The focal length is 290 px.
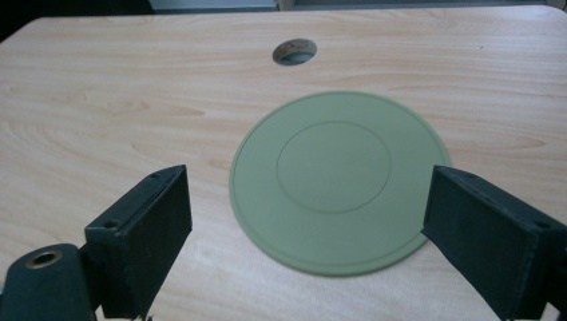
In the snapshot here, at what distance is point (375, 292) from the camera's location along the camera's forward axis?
0.165m

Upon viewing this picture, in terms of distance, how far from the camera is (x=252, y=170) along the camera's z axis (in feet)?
0.746

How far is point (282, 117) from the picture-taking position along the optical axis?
0.258 metres

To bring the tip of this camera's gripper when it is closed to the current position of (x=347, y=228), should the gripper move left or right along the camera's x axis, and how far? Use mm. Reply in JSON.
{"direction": "right", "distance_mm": 32}

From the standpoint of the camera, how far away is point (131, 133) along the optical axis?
0.959 feet

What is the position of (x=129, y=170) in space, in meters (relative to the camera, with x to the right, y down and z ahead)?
(-0.139, 0.009, 0.262)

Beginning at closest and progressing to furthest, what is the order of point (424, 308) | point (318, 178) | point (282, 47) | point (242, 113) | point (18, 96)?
1. point (424, 308)
2. point (318, 178)
3. point (242, 113)
4. point (282, 47)
5. point (18, 96)

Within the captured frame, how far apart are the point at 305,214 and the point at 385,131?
91 millimetres

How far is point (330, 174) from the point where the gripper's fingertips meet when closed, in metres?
0.102

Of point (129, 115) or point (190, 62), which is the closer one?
point (129, 115)

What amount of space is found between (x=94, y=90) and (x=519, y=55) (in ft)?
1.478

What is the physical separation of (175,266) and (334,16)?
0.315 meters

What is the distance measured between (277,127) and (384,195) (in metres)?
0.106

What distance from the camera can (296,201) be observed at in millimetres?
204

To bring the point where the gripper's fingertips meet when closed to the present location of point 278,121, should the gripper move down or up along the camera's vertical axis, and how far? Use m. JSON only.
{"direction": "up", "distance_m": 0.041}

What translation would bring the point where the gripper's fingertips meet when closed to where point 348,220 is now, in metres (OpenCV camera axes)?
(0.034, 0.032, 0.076)

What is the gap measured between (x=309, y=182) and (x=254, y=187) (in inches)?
1.61

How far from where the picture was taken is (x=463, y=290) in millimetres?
157

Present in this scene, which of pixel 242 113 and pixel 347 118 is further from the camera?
pixel 242 113

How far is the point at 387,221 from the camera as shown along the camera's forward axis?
183 mm

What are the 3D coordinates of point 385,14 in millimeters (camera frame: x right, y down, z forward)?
(116, -165, 327)

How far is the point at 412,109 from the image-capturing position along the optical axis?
0.239 m

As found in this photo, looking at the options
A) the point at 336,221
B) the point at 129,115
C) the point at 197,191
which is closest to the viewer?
the point at 336,221

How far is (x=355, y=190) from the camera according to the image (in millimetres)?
200

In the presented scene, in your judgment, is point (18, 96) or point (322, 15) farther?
point (18, 96)

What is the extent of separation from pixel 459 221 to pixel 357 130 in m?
0.155

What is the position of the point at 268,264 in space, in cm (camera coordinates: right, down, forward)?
(-1.0, 6.7, 18.7)
